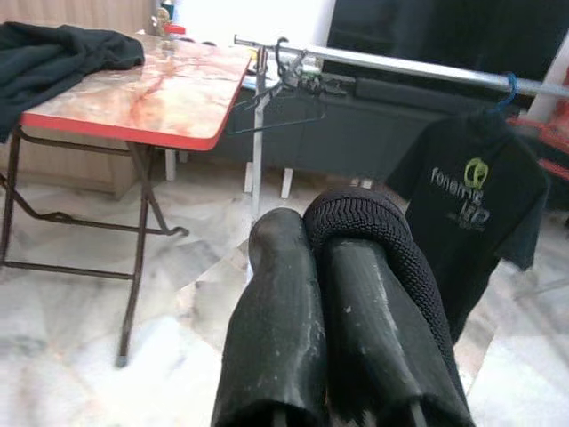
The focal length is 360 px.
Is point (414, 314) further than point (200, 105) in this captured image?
No

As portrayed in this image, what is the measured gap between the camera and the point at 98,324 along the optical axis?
1.017m

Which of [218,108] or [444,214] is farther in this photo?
[444,214]

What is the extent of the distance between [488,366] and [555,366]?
251 millimetres

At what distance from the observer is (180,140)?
498mm

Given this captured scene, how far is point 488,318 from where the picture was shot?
4.288ft

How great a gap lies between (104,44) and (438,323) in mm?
758

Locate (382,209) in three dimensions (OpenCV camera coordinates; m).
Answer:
(0.023, -0.001, 0.083)

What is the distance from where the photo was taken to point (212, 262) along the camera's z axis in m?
1.341

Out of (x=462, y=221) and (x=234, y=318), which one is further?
(x=462, y=221)

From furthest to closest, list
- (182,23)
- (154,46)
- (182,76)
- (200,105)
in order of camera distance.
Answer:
(182,23)
(154,46)
(182,76)
(200,105)

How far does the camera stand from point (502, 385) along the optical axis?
1.061m

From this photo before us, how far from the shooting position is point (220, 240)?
147.3cm

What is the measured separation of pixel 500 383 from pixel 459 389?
49.43 inches

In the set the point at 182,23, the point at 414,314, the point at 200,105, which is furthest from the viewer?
the point at 182,23

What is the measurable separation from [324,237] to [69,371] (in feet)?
3.460

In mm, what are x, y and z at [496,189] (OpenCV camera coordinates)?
(461, -56, 769)

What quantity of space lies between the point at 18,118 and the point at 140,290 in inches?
31.17

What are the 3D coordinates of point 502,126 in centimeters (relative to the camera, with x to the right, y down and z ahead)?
(45.7, -18.6, 73.9)

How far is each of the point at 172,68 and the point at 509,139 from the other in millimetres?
749

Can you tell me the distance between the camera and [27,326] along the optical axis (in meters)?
0.974

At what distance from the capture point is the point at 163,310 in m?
1.105

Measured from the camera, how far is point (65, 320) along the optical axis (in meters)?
1.010
